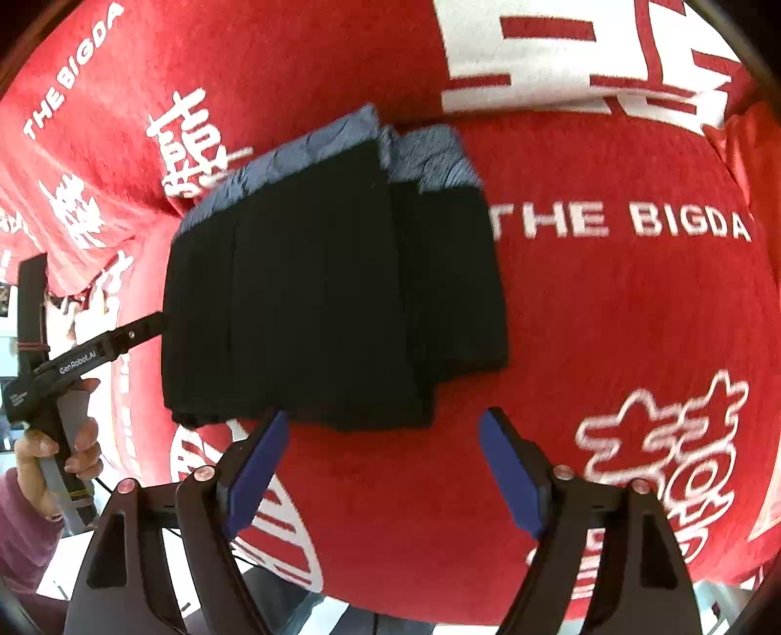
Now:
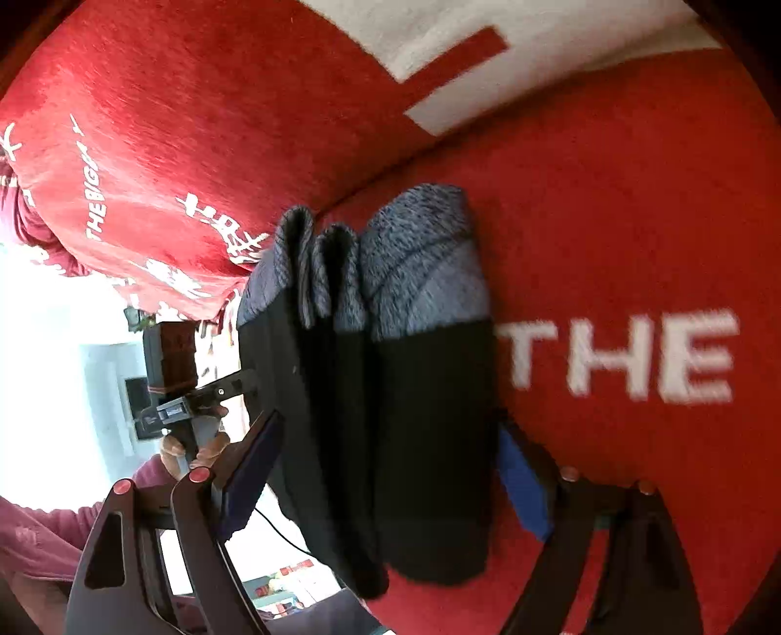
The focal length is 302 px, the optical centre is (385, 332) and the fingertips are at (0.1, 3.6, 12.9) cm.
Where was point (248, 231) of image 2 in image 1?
[228, 145]
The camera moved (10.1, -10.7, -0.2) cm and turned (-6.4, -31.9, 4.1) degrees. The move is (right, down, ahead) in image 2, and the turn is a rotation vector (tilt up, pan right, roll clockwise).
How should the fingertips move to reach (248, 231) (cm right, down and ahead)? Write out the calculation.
Same point in image 1: (228, 145)
Lens distortion: too large to triangulate
Depth ≈ 26.0 cm
Right of the camera ≈ -13.3 cm
Down from the camera ≈ -9.8 cm
From the fingertips = (right, down, depth) − fingertips = (-13.3, -9.8, 26.0) − (0.1, 3.6, 12.9) = (-13.4, -13.4, 13.1) cm
Between the fingers? no
